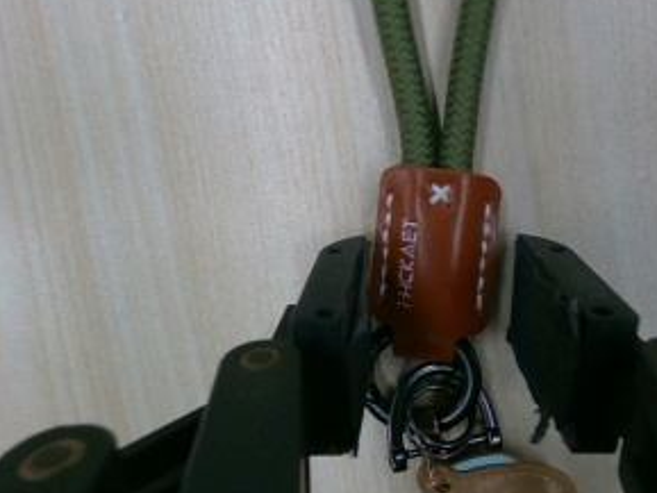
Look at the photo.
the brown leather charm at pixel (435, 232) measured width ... 22 mm
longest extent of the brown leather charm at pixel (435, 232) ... 32 mm
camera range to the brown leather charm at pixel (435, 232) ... 83 mm
